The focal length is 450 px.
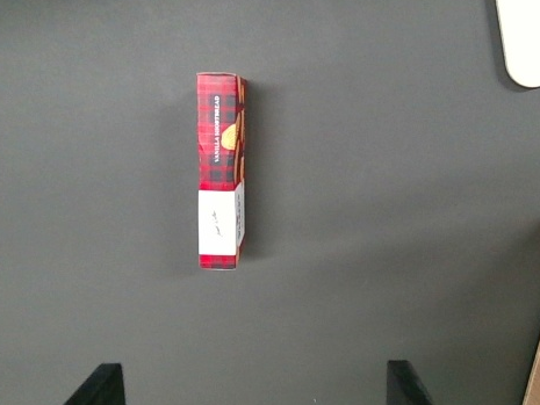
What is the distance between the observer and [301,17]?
54.2 centimetres

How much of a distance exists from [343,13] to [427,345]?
45.6 cm

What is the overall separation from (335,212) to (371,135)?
0.11 metres

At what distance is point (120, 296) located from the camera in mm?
628

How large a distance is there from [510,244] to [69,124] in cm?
59.5

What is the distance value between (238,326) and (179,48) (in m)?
0.38

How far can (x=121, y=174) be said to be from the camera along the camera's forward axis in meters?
0.59

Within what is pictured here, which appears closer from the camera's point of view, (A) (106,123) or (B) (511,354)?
(A) (106,123)

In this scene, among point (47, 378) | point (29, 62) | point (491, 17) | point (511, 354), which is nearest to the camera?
point (491, 17)

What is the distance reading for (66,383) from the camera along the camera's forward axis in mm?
662

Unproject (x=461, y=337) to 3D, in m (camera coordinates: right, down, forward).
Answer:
(0.271, 0.190, 0.617)

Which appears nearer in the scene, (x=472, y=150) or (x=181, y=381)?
(x=472, y=150)

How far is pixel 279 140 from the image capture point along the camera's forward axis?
0.57 meters

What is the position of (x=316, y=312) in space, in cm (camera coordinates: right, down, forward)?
(6.5, 15.4, 62.0)

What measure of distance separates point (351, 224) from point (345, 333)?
0.16 metres

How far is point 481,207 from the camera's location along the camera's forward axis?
1.896 ft

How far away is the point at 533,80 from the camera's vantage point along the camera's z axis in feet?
1.77

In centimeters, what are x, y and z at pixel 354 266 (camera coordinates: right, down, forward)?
(11.5, 8.7, 60.3)

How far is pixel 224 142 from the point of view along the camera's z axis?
0.48 metres

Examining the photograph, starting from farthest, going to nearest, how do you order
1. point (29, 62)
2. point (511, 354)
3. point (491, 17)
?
point (511, 354) > point (29, 62) > point (491, 17)

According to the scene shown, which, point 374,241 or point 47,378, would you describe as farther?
point 47,378

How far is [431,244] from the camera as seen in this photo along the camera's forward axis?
1.940 ft

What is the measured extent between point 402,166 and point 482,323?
0.832 ft
